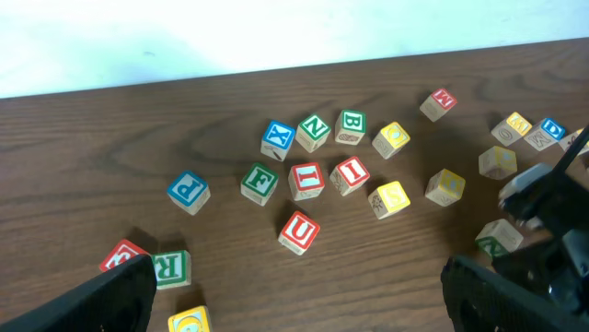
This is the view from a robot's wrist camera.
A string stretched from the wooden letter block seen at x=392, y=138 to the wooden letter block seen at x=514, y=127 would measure 191 mm.
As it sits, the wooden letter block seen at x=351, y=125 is 32 mm tall.
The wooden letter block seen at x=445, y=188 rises 31 mm from the work surface.
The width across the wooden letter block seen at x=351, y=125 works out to 36 mm.
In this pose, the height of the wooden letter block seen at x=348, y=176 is 31 mm.
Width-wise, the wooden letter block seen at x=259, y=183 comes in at 33 mm.
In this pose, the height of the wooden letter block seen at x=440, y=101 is 32 mm.
